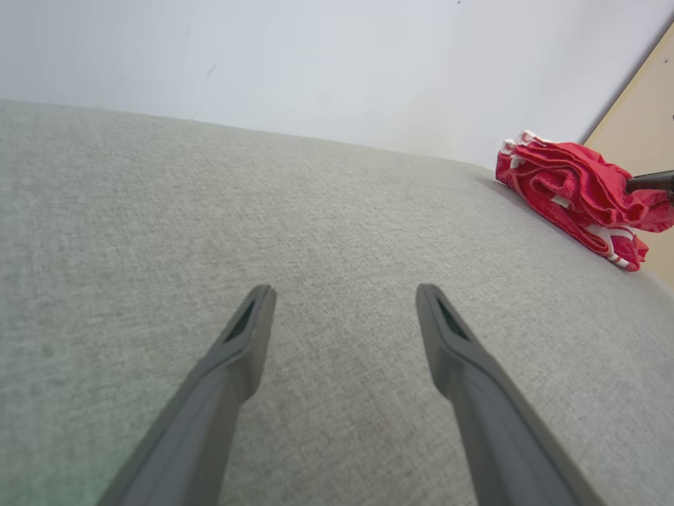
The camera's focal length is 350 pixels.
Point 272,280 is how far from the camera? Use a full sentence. In this image, the depth of point 272,280 is roughly 4.9 in.
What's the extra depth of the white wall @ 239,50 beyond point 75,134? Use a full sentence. The offset in depth of the white wall @ 239,50 relative to point 75,134 is 10.5 in.
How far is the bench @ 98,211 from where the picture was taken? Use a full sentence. Along the camera's viewing axis, the bench @ 98,211 is 4.7 in out.
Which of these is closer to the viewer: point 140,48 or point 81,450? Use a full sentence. Of the two, point 140,48 and point 81,450, the one nearest the camera is point 81,450.
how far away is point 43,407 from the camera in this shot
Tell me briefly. In camera coordinates, point 43,407 has a depth of 2.8 in.
